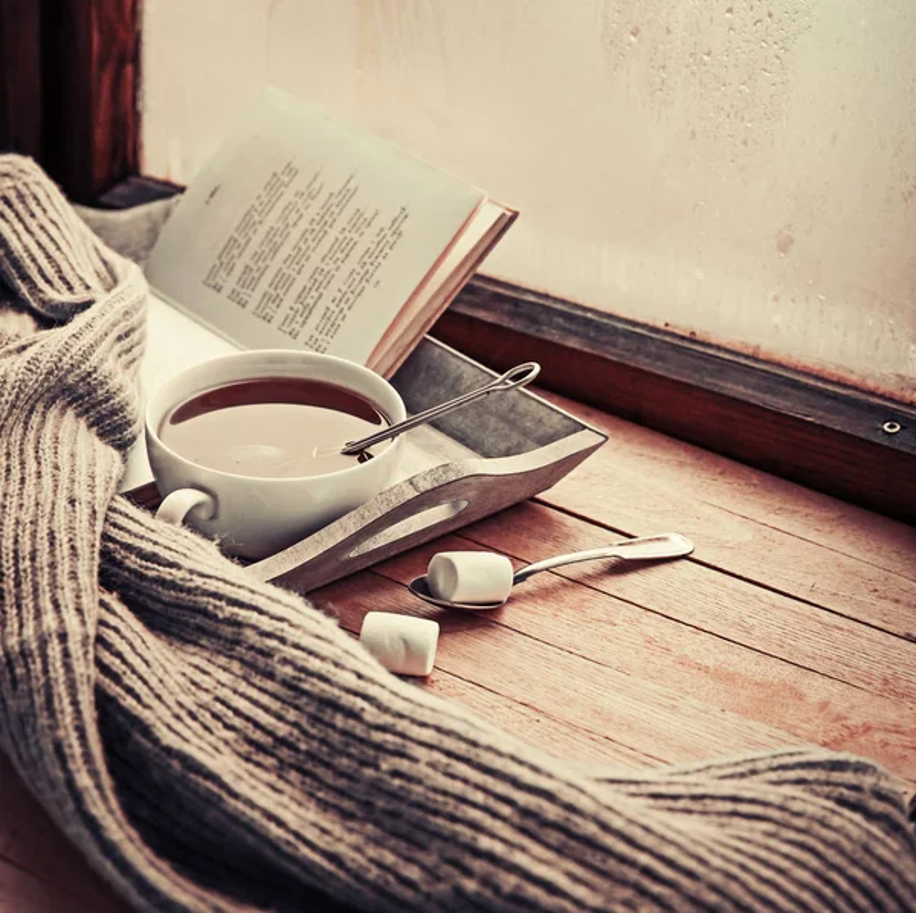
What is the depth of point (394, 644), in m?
0.578
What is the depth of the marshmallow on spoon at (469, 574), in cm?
63.1
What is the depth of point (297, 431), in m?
0.617
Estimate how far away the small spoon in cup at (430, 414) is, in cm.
65.5
